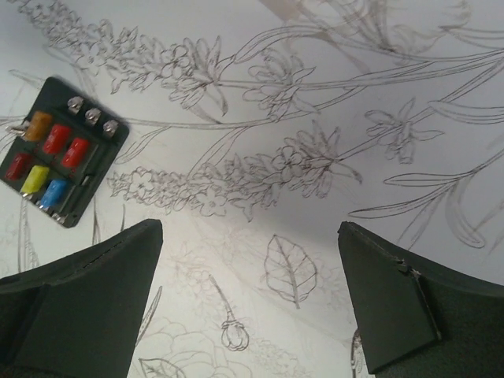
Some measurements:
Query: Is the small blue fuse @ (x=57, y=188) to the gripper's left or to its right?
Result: left
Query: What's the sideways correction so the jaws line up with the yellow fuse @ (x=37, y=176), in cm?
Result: 13.1 left
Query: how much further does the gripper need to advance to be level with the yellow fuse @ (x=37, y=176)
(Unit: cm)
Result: 4.8
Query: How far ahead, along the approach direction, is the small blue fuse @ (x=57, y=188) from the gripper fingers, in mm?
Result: 42
